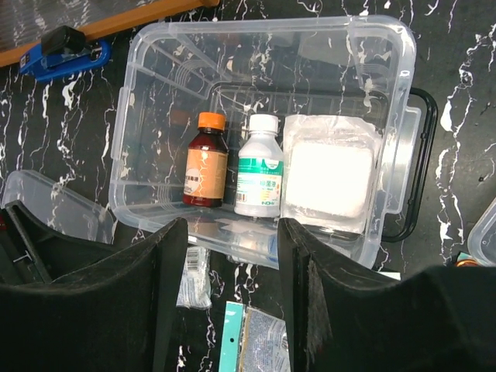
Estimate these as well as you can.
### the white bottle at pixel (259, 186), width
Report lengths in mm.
43

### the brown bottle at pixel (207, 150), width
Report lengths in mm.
40

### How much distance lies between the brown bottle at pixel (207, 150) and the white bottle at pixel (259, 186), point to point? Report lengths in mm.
68

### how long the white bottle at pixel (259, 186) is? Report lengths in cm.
10.0

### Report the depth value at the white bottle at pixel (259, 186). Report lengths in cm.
28.9

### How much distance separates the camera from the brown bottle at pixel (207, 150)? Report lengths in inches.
12.3

